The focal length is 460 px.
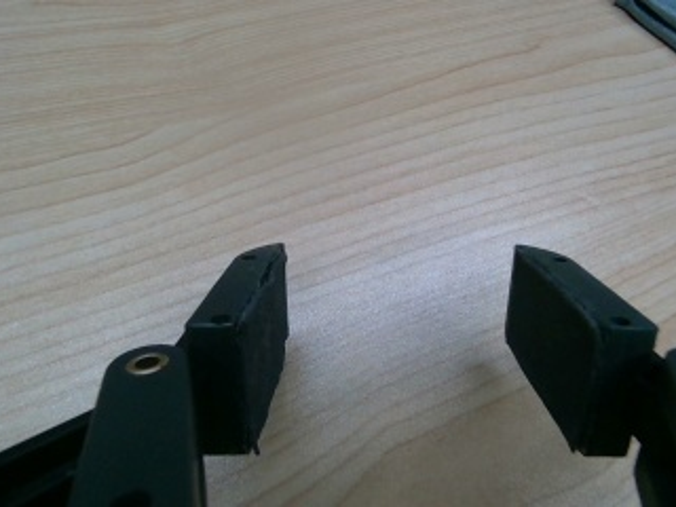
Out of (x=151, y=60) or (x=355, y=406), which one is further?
(x=151, y=60)

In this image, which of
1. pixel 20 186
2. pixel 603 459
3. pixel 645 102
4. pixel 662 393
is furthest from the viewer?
pixel 645 102

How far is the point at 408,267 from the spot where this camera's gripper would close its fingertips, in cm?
1.5

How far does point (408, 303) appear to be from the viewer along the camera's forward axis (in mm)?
120

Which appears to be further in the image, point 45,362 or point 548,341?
point 45,362

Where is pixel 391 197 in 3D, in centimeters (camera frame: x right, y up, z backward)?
(1.7, 1.7, -14.1)

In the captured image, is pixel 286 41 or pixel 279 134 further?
pixel 286 41

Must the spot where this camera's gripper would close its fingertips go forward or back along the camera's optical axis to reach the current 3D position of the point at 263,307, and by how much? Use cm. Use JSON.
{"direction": "back", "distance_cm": 3.4}

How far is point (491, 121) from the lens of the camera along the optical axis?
16.1 centimetres

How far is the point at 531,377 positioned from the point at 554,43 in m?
0.158

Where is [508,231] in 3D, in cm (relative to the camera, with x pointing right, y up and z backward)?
(5.1, 0.7, -13.4)

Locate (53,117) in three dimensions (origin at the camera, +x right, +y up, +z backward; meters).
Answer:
(-0.096, 0.046, -0.157)

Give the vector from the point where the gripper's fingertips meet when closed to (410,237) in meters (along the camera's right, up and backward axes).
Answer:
(0.007, 0.012, -0.019)

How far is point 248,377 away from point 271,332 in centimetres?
1.4

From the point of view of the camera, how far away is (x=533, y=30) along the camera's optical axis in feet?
0.639

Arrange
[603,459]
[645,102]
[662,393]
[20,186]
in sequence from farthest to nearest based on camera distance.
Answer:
[645,102] → [20,186] → [603,459] → [662,393]

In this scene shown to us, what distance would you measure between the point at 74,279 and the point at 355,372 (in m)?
0.078

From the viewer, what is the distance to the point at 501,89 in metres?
0.171

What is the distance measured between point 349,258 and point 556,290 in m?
0.062

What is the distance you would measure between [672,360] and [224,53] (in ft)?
0.576

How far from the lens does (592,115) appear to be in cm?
16.4

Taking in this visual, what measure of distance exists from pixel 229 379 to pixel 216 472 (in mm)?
39

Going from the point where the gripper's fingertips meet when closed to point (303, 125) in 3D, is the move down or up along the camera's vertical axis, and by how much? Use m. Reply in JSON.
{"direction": "up", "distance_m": 0.051}

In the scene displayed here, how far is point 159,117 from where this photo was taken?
15.9cm

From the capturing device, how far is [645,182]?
5.74 inches

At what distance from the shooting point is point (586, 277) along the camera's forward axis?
0.079 metres

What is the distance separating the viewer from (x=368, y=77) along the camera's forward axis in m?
0.174
